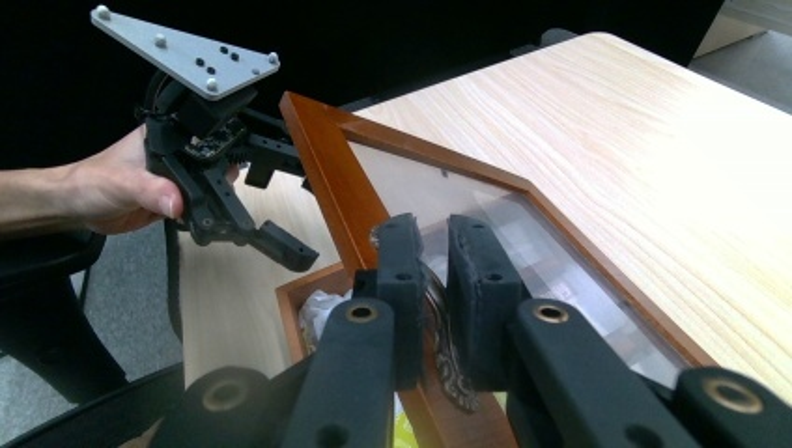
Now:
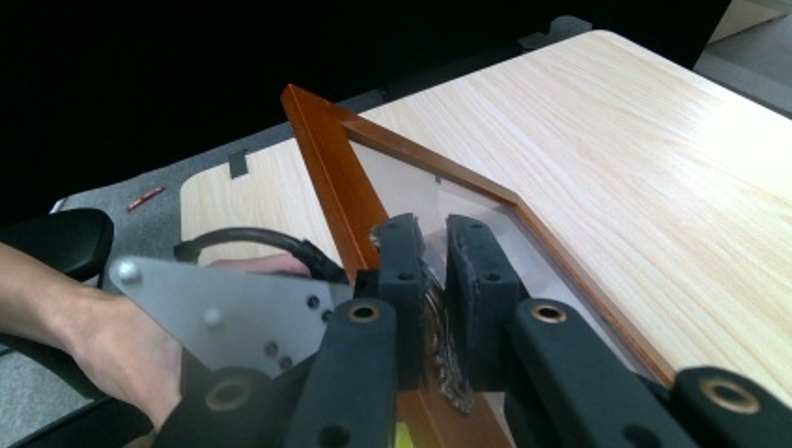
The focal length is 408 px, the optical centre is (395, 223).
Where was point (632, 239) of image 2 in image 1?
[643, 229]
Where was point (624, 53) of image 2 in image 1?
[624, 53]
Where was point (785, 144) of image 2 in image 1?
[788, 138]
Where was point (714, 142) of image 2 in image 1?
[718, 137]
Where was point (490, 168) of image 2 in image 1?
[496, 162]
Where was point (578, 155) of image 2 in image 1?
[584, 149]
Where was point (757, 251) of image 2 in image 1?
[769, 239]
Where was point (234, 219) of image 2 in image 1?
hidden
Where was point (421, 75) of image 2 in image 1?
[416, 81]
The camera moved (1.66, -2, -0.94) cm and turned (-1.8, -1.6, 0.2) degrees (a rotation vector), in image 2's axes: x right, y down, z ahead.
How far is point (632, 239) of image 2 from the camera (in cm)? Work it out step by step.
Same point in image 1: (643, 229)
Lens distortion: small
Corrected for the turn = (643, 229) rotated by (1.8, 1.6, -0.2) degrees = (659, 215)
Shift in x = 659 - 632 = 27 px
Pixels from centre = 659 - 395 = 264 px
Depth = (focal length * move right - pixels from centre * move ahead) / shift = (408 * 1.66 - 264 * (-0.94)) / 27 = (677.28 - (-248.16)) / 27 = 925.44 / 27 = 34.3 cm
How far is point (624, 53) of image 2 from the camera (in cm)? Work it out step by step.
Same point in image 1: (624, 53)
Lens distortion: small
Corrected for the turn = (624, 53) rotated by (1.8, 1.6, -0.2) degrees = (642, 34)
Shift in y = 34 - 53 = -19 px
Pixels from centre = 34 - 223 = -189 px
Depth = (focal length * move down - pixels from centre * move ahead) / shift = (408 * (-2) - (-189) * (-0.94)) / (-19) = (-816 - 177.66) / (-19) = -993.66 / (-19) = 52.3 cm
